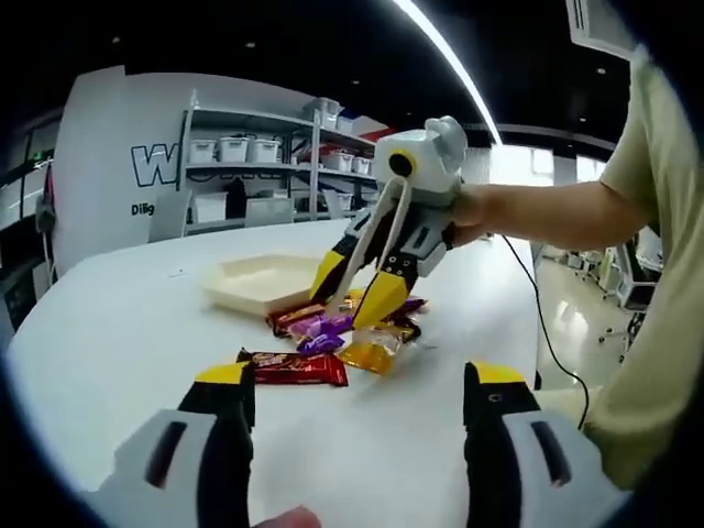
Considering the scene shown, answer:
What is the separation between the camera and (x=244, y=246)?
0.65 m

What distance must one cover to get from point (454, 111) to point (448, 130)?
15.531ft

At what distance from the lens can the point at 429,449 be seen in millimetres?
109

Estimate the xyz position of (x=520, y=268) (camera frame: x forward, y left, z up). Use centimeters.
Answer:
(53.3, -45.7, -1.4)

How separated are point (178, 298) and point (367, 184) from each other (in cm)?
371.8

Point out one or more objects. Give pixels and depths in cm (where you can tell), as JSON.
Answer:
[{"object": "white table", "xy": [132, 330]}, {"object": "tabletop", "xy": [110, 330]}, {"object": "tray", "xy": [259, 281], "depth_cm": 37.6}]

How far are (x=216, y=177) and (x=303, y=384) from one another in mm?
2771

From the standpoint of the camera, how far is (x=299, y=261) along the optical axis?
0.43 m

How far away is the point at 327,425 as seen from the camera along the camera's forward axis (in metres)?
0.13

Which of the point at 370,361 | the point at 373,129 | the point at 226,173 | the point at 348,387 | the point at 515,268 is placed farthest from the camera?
the point at 373,129

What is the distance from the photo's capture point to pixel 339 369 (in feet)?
0.60

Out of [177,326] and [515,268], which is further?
[515,268]

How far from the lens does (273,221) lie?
2.10 m

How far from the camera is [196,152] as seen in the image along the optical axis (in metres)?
1.56

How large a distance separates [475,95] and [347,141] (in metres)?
2.09

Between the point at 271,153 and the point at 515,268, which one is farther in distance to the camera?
the point at 271,153

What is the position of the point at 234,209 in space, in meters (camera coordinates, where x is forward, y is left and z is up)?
(2.172, 1.292, 0.576)

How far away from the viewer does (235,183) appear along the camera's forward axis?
225.2 centimetres
